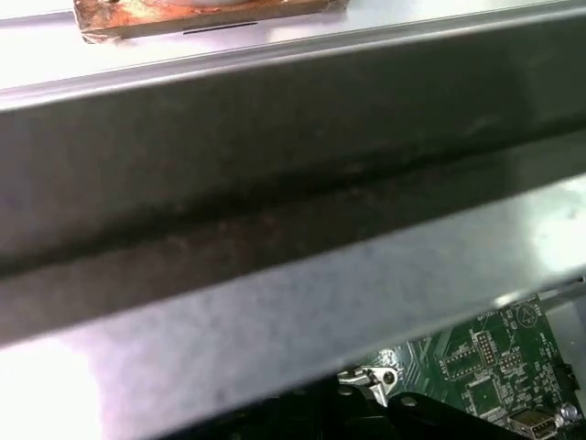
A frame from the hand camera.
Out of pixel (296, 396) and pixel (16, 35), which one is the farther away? Pixel (16, 35)
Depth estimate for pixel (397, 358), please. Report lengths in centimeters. 17.2 cm
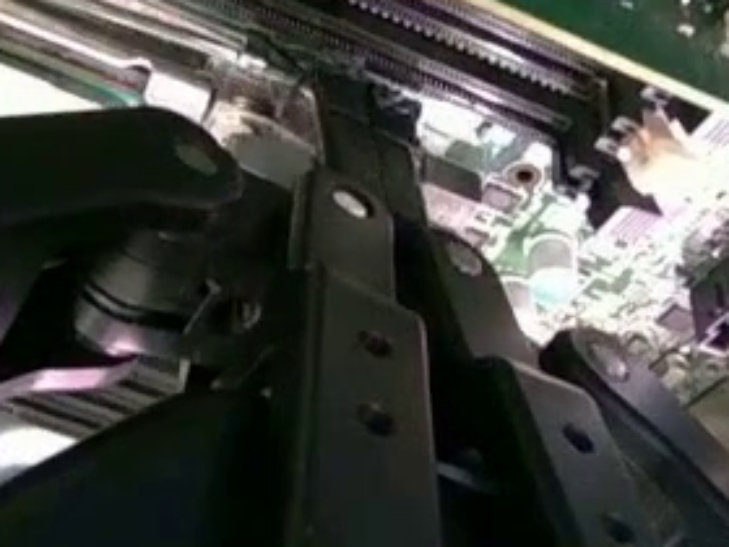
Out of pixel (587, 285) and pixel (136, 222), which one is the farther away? Pixel (587, 285)
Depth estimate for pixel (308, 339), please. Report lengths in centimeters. 8.8 cm
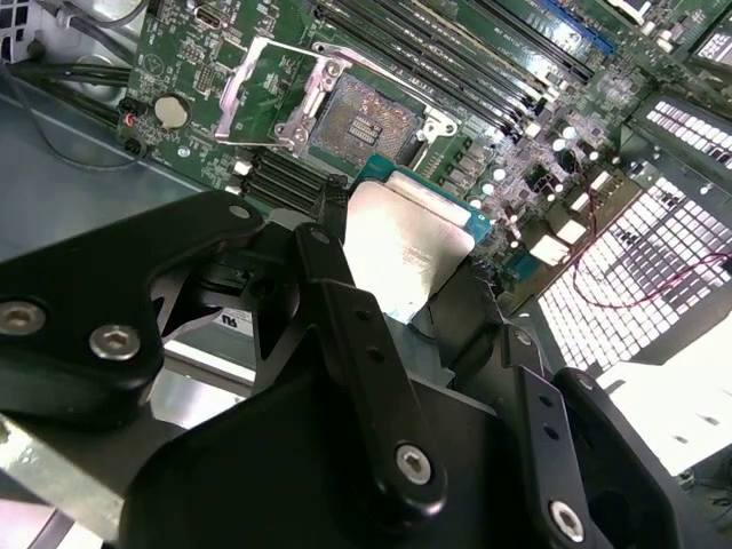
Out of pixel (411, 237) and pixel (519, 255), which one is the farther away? Pixel (519, 255)
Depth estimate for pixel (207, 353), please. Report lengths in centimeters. 20.6 cm
